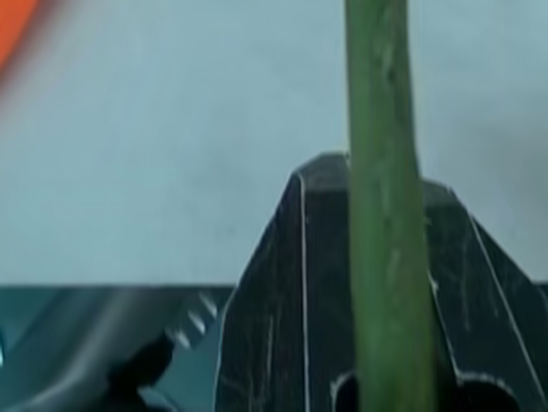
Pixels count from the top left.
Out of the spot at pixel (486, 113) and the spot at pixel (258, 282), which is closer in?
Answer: The spot at pixel (258, 282) sits closer.
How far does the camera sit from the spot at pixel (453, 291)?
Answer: Its depth is about 6.6 centimeters.
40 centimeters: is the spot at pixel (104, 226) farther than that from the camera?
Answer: no
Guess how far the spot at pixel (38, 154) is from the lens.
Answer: I'd say 25.0 centimeters.
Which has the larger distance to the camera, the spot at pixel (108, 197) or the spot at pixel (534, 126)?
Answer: It would be the spot at pixel (108, 197).
